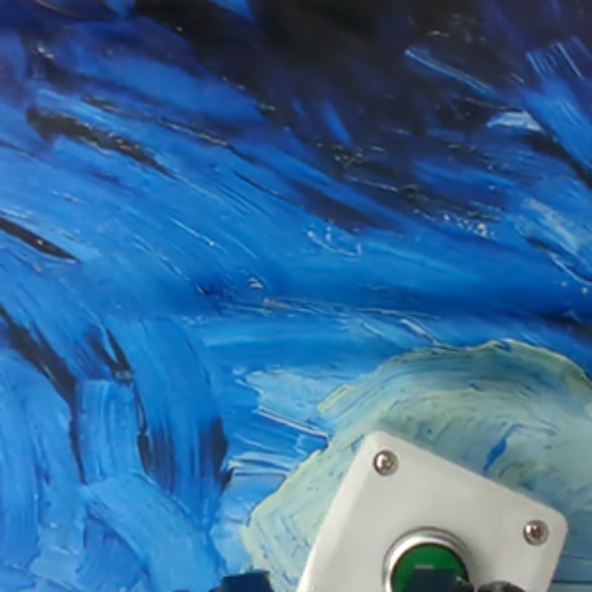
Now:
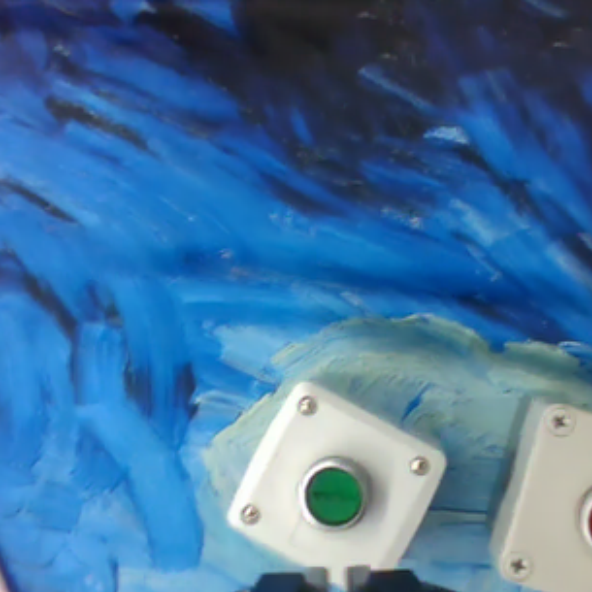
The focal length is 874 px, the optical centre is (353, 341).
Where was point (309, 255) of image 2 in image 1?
[357, 278]
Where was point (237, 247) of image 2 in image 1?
[270, 274]
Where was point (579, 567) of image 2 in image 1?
out of view
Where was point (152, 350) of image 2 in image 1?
[171, 407]
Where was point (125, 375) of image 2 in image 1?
[140, 441]
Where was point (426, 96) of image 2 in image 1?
[486, 77]
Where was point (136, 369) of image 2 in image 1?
[154, 433]
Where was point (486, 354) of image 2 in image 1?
[583, 383]
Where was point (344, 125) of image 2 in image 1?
[389, 120]
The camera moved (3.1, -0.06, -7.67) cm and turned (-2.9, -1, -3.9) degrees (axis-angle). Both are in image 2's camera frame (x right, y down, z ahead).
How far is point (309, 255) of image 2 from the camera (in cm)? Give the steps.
Same point in image 1: (357, 278)
Lens distortion: small
Corrected for the turn = (357, 278) rotated by (2.9, 1, 3.9) degrees = (378, 234)
Parallax in x = 378 - 309 = 69 px
Pixels from centre = 378 - 353 = 25 px
Depth = (focal length × move right - pixels from centre × move ahead) / parallax = (874 × 3.1 - 25 × (-7.67)) / 69 = (2709.4 - (-191.75)) / 69 = 2901.15 / 69 = 42.0 cm
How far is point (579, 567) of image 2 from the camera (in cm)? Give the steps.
Same point in image 1: out of view, so can't triangulate
Depth ≈ 33.7 cm
